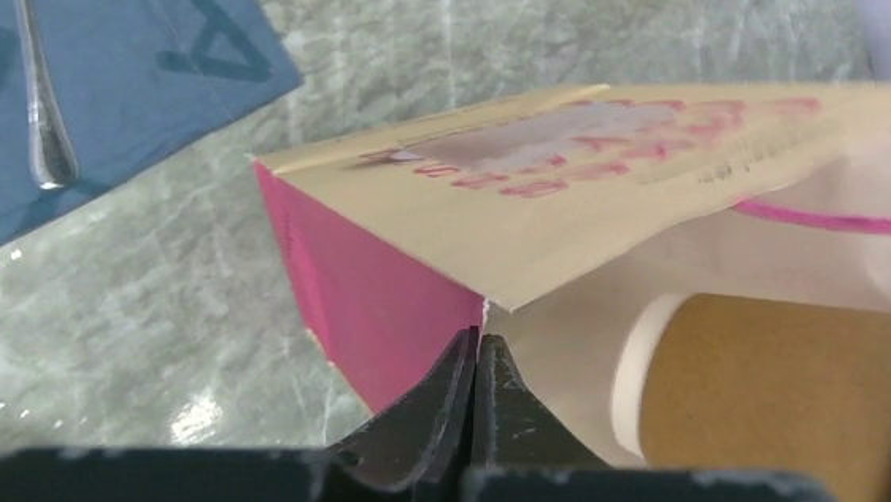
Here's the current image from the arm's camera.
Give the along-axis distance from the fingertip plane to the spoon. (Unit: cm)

17.3

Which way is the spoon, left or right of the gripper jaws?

left

